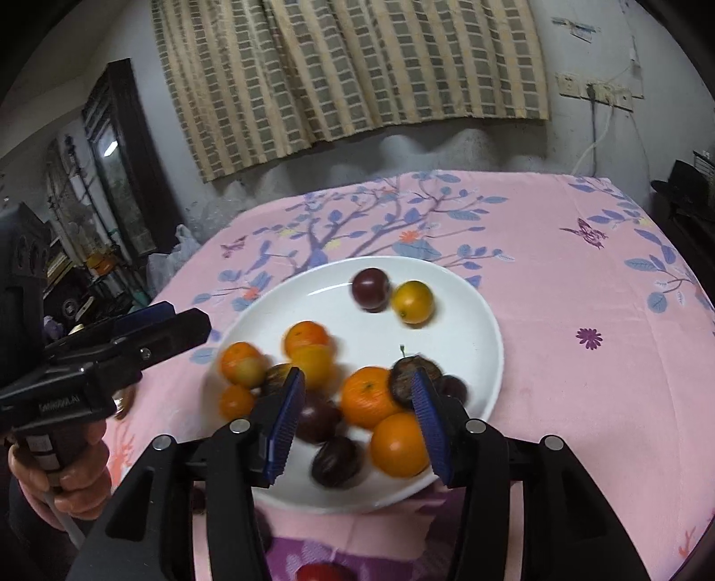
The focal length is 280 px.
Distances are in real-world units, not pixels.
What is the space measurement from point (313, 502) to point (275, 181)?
1203mm

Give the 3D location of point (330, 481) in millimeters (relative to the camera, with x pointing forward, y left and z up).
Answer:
(136, 17, -103)

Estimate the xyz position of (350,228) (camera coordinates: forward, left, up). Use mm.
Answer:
(417, 14, 119)

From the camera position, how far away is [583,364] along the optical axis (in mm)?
165

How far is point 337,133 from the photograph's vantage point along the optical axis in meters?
0.744

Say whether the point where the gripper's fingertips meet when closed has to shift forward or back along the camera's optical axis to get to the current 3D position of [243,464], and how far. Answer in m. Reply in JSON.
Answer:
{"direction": "back", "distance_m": 0.067}

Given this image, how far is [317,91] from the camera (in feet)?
2.123

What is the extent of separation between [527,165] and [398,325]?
909 millimetres

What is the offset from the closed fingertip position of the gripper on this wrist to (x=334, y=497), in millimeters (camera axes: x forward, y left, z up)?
(6, 16, -79)

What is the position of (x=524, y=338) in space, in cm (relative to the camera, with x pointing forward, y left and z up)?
(20.6, -14.3, -2.9)

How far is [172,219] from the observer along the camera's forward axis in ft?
4.121

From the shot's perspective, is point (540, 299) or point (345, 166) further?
point (345, 166)

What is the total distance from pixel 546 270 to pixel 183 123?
56.13 inches

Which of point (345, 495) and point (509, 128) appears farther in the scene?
point (509, 128)

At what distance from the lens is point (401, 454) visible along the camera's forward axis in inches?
5.13

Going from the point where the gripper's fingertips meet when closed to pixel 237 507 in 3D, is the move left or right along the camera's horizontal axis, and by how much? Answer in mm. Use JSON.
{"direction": "left", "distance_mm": 29}

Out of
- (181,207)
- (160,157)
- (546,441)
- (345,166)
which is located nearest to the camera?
(546,441)

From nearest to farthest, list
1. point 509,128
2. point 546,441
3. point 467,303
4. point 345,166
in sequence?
point 546,441 → point 467,303 → point 509,128 → point 345,166

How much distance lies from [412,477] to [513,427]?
0.082 m

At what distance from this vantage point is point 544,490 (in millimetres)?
48

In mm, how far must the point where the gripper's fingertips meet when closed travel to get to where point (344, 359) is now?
114

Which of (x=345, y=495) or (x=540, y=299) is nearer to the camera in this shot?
(x=345, y=495)

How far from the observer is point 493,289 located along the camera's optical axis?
0.842 ft

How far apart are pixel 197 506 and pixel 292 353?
0.531 ft

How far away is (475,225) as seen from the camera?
350 mm

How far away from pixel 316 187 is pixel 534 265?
98.4cm

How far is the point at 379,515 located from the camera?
0.452 feet
